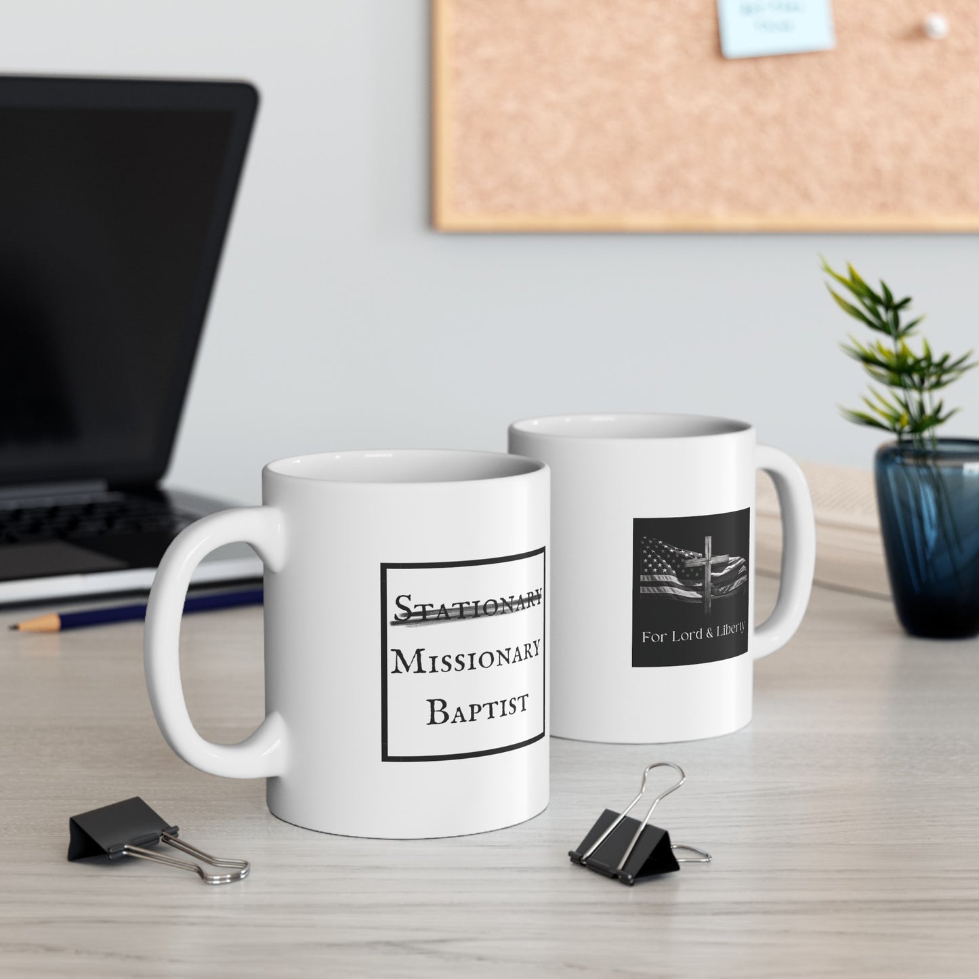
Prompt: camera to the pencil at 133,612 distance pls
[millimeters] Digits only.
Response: 766

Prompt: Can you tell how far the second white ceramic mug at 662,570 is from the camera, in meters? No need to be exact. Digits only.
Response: 0.62

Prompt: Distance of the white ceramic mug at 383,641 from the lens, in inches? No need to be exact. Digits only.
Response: 21

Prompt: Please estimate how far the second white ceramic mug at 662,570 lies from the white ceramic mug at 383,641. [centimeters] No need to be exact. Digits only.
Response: 12

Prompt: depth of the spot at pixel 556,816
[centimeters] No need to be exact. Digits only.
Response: 56

